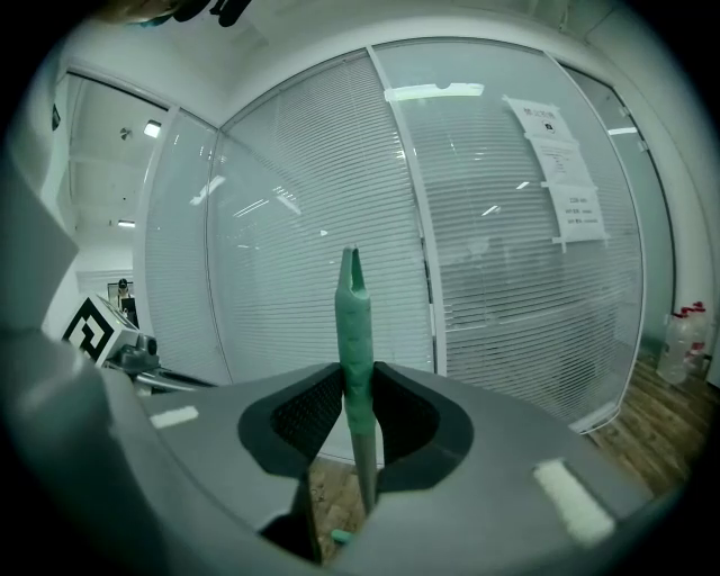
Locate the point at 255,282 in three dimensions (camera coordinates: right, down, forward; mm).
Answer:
(-523, 1, 783)

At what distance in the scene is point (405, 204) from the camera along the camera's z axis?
1.881ft

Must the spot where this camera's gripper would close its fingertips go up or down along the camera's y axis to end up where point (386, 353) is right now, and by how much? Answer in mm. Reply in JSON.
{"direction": "down", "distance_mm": 226}

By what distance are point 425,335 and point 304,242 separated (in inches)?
24.12

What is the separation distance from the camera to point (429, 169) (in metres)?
0.52

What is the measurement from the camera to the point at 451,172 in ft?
1.63

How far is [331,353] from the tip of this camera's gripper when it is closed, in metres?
0.65

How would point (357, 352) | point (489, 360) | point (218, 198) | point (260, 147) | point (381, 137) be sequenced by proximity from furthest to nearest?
point (218, 198)
point (260, 147)
point (381, 137)
point (489, 360)
point (357, 352)

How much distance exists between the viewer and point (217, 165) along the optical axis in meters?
0.86

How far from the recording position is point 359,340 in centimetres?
10.2

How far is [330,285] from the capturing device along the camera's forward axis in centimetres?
67.6

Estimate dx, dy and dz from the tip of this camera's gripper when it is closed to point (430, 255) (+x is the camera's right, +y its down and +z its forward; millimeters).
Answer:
(240, -141, 420)

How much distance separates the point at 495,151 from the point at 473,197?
23.3cm

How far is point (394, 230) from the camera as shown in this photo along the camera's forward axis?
0.59 m

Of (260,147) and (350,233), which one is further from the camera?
(260,147)

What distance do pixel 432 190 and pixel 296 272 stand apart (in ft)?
2.06

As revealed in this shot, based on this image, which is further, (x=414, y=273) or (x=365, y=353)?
(x=414, y=273)

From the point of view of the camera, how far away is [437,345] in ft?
1.77

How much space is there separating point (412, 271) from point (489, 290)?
0.923 ft

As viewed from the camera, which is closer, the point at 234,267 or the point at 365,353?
the point at 365,353

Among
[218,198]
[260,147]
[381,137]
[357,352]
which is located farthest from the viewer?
[218,198]

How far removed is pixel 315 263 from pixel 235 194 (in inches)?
27.92

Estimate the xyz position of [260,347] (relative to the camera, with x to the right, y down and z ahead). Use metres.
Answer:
(-0.530, 0.347, 0.804)

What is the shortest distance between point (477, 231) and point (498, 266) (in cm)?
14.0

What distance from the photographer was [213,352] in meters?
0.86

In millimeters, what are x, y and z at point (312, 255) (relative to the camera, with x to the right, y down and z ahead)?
(-195, -111, 686)

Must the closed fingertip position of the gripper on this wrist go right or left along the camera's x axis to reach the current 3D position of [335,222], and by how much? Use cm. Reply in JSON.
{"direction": "left", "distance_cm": 8.5}
